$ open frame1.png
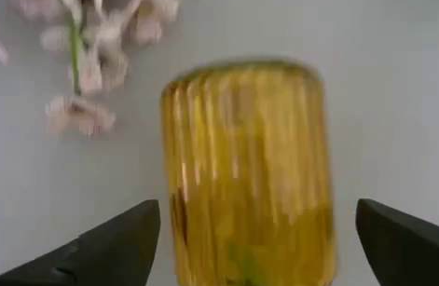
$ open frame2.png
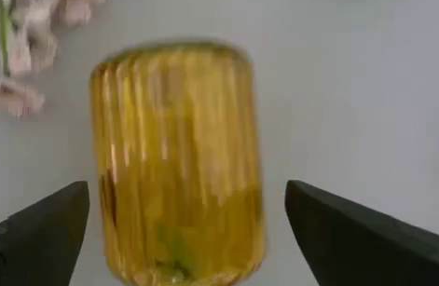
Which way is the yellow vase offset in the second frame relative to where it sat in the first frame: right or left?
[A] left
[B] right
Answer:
[A] left
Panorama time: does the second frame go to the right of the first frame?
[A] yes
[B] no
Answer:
[A] yes
